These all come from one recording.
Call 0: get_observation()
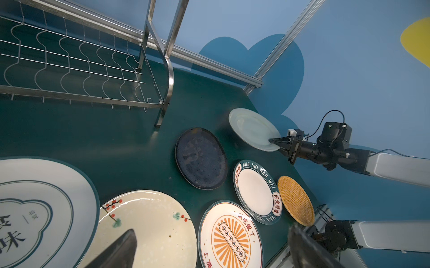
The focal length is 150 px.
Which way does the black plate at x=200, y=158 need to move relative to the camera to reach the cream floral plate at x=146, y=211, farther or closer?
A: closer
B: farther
A
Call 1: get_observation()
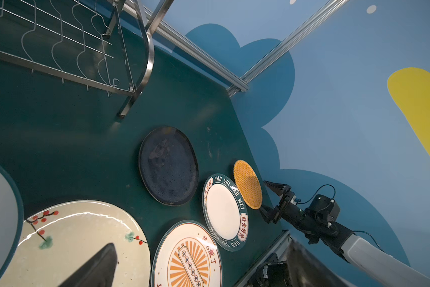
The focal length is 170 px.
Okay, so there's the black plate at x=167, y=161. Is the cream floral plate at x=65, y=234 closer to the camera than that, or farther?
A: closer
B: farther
A
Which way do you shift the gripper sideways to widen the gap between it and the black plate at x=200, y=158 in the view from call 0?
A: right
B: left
A
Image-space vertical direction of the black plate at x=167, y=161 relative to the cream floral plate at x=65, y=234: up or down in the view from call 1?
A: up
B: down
A
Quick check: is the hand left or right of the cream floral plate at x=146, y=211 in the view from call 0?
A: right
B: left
A
